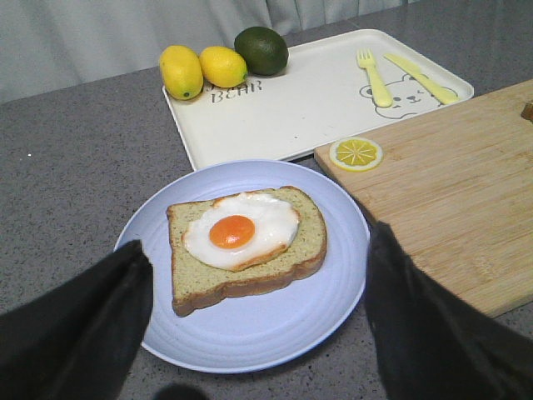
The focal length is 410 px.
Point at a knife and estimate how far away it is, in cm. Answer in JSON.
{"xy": [443, 95], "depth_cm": 53.7}
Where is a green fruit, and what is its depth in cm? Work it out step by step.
Location: (260, 45)
Opposite edges: (249, 28), (277, 72)
Size in pixels = sqrt((277 - 249)^2 + (72 - 28)^2) = 52 px
Real size: about 7.5 cm
Distance = focal length * real size / size in pixels = 410 * 7.5 / 52 = 59.1 cm
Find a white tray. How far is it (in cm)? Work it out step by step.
Location: (278, 117)
Opposite edges: (181, 138), (429, 60)
Size in pixels = sqrt((429 - 181)^2 + (138 - 60)^2) = 260 px
Real size: about 37.7 cm
Distance = focal length * real size / size in pixels = 410 * 37.7 / 260 = 59.5 cm
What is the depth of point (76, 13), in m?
0.622
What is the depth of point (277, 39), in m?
0.605
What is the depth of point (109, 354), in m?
0.086
